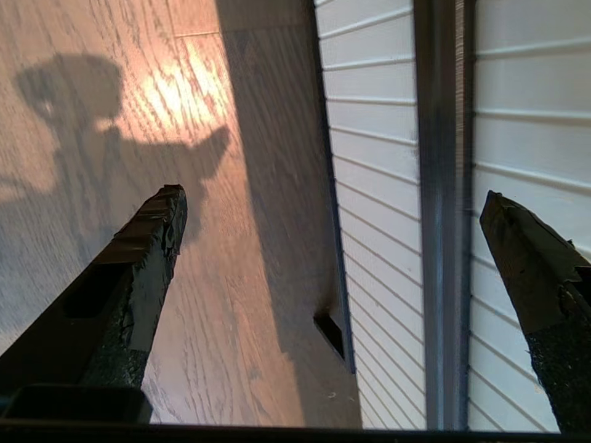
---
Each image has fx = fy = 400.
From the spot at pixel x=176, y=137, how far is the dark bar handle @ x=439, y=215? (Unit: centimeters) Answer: 29.7cm
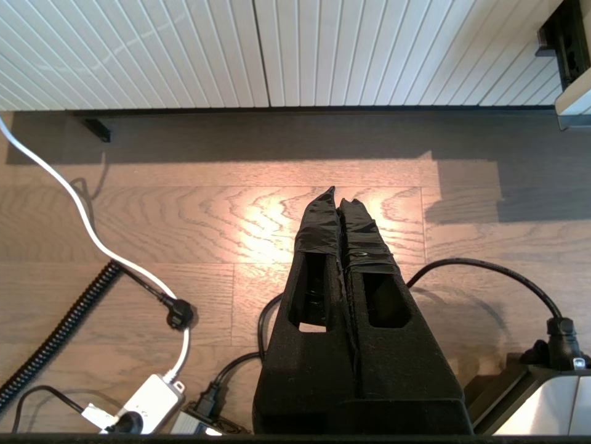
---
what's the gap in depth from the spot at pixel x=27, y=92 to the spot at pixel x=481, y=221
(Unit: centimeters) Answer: 13.4cm
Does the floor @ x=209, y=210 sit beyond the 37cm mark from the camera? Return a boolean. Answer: true
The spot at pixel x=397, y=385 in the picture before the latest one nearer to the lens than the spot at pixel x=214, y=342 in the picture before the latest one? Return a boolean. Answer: true
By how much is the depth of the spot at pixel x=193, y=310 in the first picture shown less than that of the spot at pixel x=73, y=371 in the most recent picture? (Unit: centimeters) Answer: 17.8cm
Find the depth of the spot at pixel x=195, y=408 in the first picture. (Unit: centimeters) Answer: 49.4cm
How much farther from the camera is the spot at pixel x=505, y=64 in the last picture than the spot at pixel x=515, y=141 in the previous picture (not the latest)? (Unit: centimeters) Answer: 34.6cm
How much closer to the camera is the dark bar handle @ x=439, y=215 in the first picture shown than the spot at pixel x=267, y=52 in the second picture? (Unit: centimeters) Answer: 28.4cm
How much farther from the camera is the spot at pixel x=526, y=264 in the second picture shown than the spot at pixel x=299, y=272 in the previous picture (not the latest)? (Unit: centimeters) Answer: 17.4cm
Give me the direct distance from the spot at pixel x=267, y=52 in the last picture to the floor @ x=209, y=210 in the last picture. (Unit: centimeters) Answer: 30.4cm
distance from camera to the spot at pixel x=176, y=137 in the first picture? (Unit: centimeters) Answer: 40.0cm
